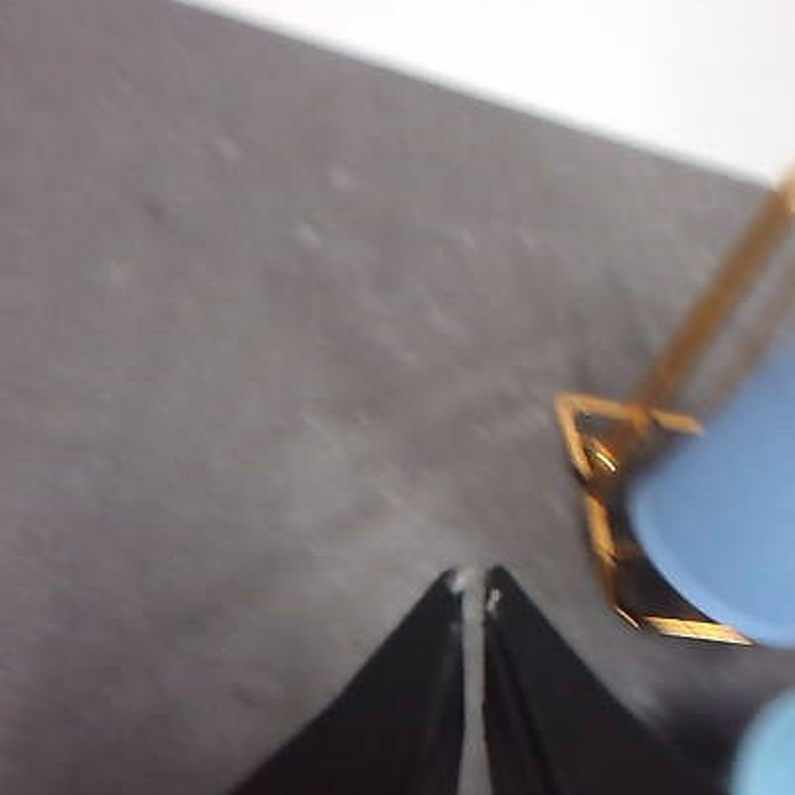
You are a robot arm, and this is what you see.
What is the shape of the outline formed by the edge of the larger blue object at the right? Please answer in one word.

Curved

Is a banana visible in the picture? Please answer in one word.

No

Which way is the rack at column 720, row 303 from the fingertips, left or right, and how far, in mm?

The off-center distance of the rack at column 720, row 303 from the gripper centerline is 92 mm right.

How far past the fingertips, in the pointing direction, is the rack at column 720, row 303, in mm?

The forward distance from the fingertips along the approach axis to the rack at column 720, row 303 is 223 mm.

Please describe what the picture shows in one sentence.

The picture shows a blurry, close view of a dark gripper tip above a grey surface, with a gold-coloured wire frame and blue objects at the right.

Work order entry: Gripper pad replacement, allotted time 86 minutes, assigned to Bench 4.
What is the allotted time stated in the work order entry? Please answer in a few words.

86 minutes

